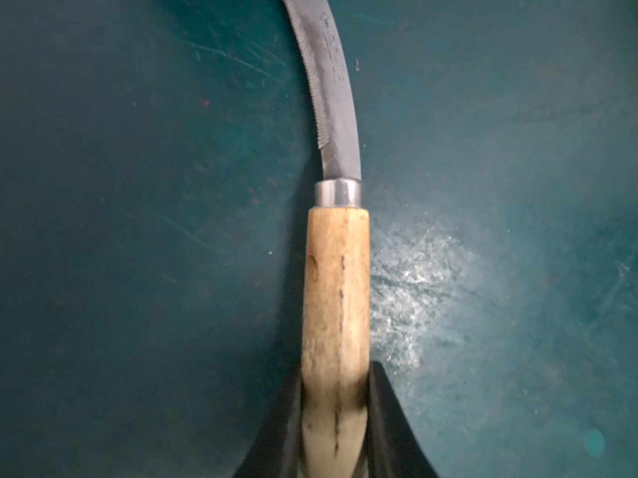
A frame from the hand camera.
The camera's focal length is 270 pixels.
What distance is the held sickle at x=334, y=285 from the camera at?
7.7 centimetres
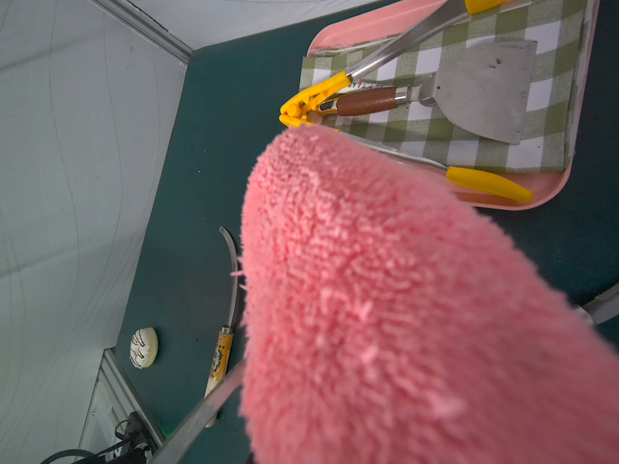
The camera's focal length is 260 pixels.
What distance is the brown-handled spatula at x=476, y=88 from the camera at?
24.1 centimetres
